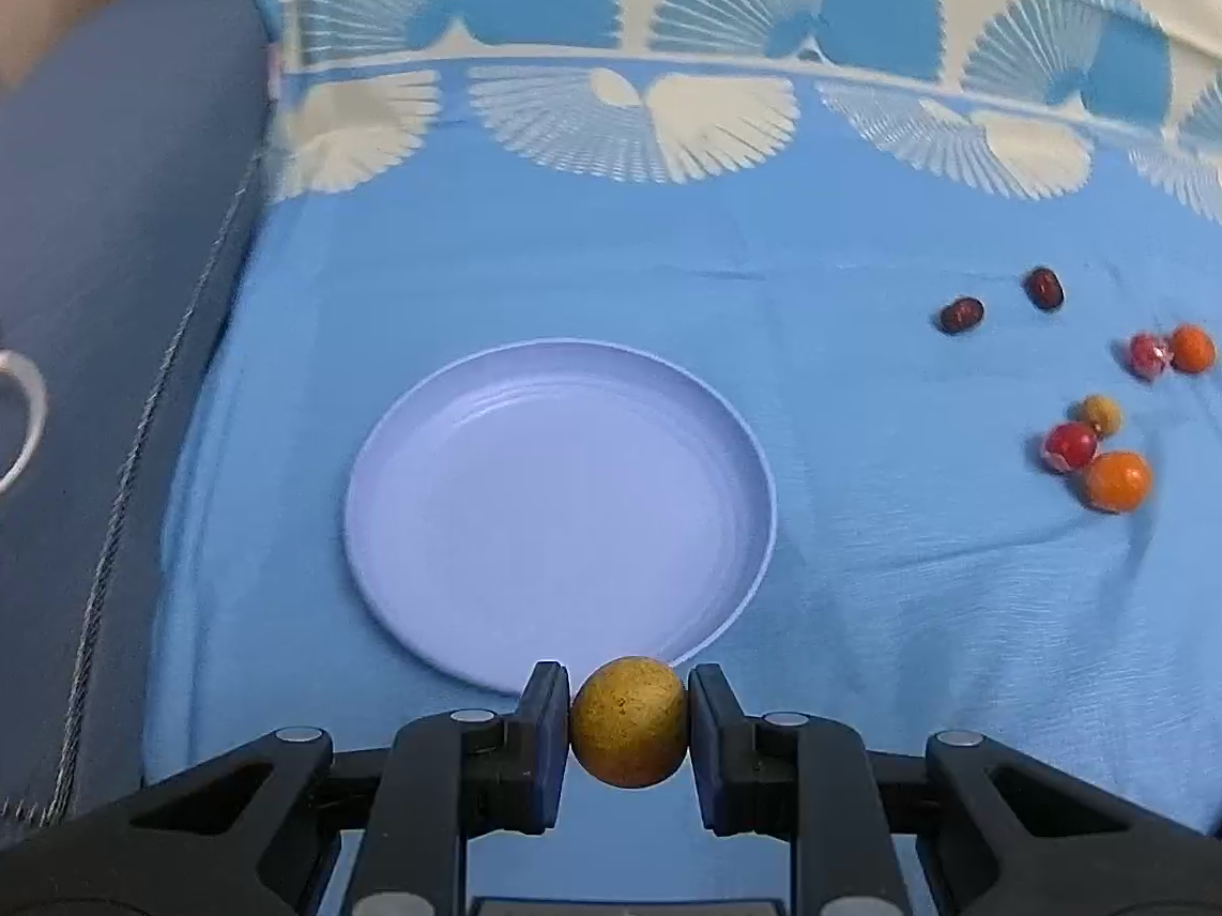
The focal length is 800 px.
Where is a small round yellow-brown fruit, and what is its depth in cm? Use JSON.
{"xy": [630, 735], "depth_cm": 12.5}
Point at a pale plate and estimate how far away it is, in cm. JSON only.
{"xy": [400, 460], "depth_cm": 38.1}
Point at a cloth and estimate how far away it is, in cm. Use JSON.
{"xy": [871, 589], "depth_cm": 36.7}
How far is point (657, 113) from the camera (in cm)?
59.7
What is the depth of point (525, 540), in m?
0.371
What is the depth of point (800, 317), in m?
0.479
